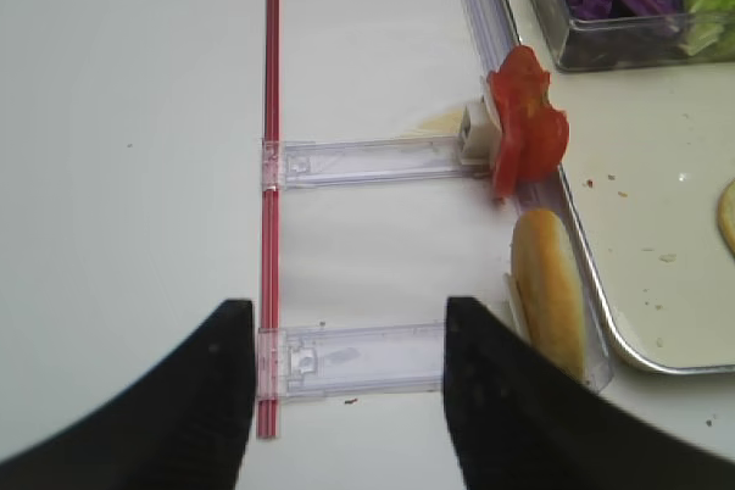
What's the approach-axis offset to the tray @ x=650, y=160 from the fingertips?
0.278 m.
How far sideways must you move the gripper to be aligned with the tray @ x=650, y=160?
0.204 m right.
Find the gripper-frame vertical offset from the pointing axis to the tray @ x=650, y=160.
0.050 m down.
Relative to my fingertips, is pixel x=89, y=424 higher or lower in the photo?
Lower.
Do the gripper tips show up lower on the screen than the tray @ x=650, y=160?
Yes.
